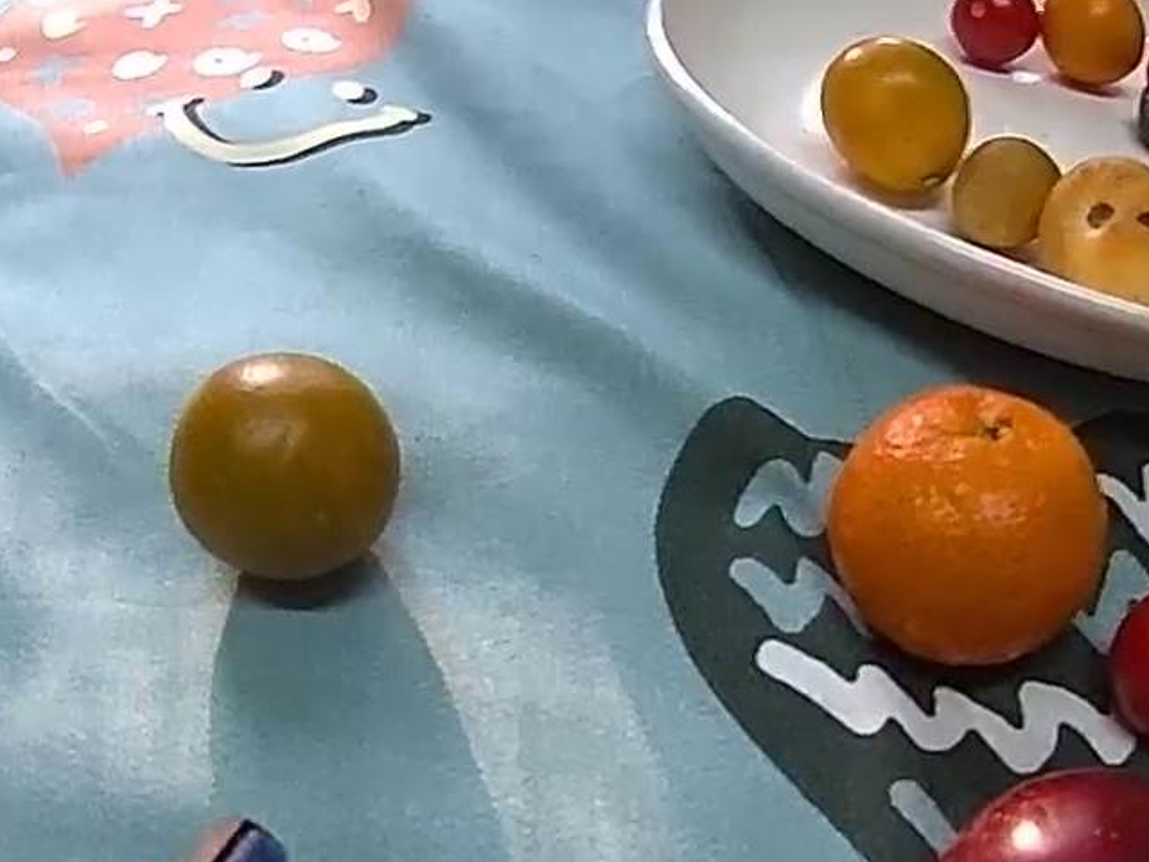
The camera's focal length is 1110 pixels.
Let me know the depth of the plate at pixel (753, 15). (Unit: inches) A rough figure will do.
13 in

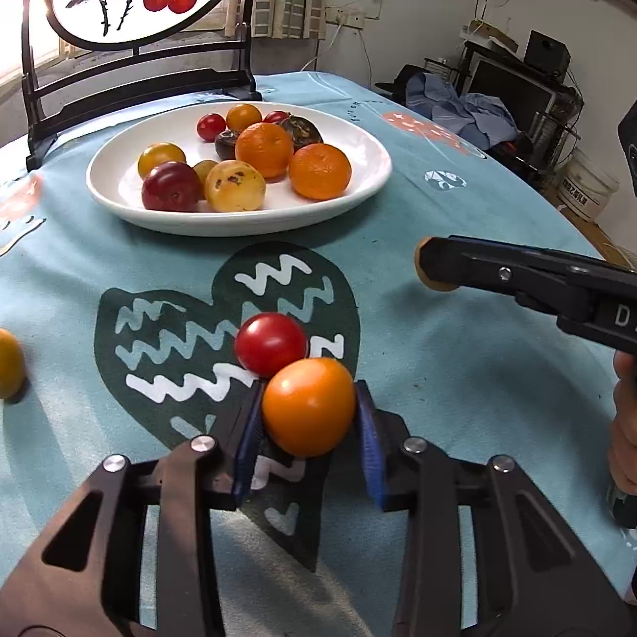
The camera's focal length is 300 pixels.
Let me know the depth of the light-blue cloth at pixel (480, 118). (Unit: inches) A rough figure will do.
31 in

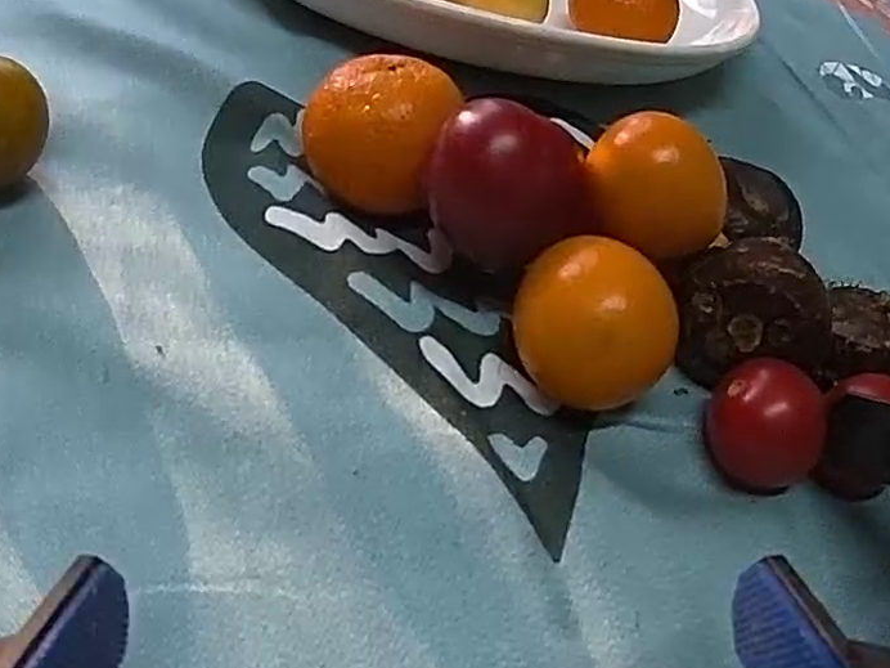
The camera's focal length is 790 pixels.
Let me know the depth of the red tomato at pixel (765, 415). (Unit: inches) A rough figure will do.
7 in

